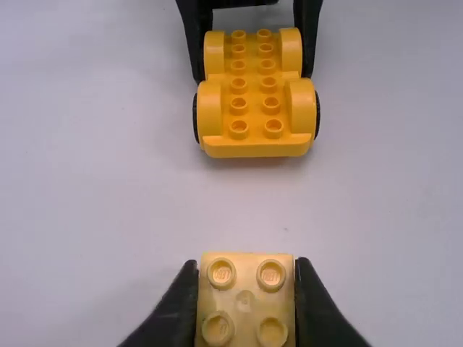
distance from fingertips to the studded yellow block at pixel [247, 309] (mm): 13
